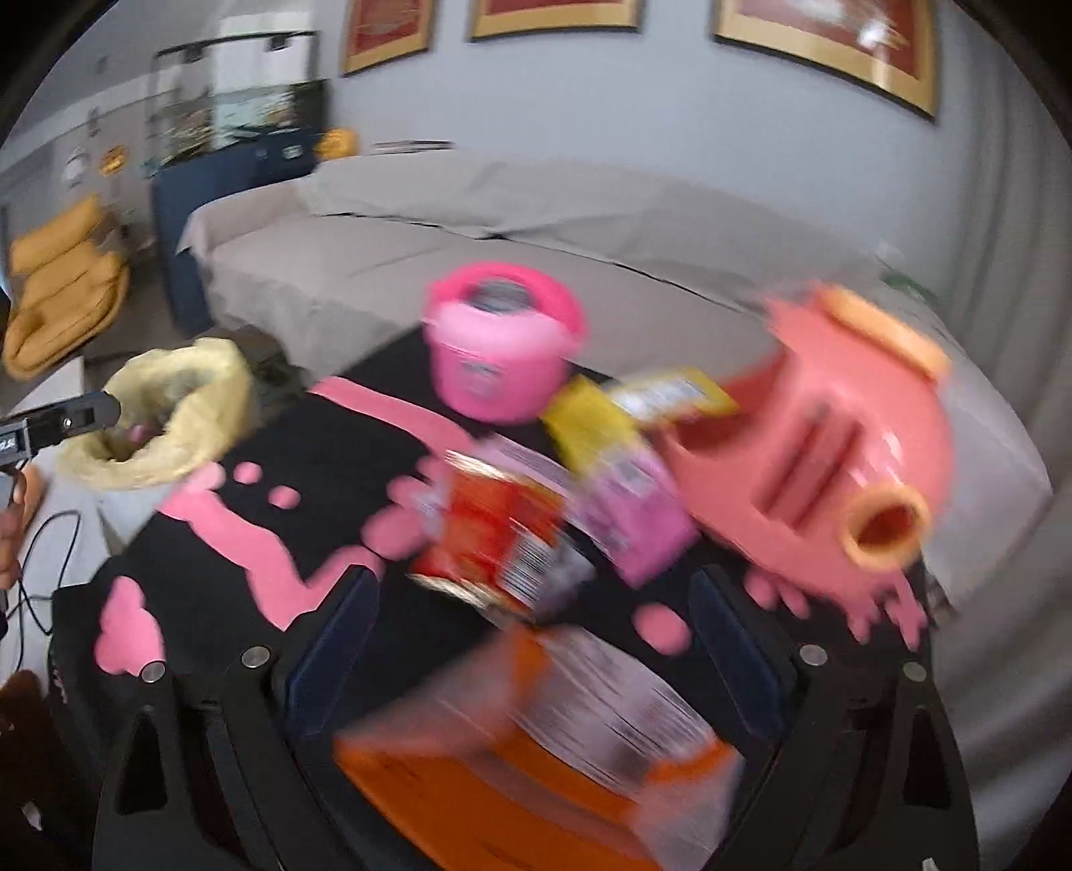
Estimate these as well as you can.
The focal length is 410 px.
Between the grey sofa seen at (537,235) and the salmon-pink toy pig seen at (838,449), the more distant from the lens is the grey sofa.
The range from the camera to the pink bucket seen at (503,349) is 11.1 inches.
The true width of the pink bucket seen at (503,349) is 5.1 inches.
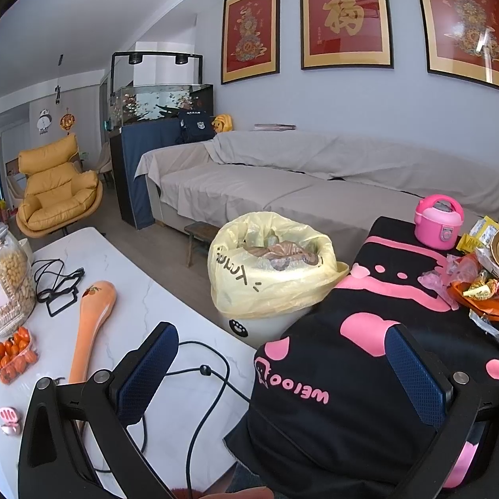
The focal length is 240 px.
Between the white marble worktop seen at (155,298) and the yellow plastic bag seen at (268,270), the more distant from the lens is the white marble worktop.
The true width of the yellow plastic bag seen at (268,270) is 8.9 inches.
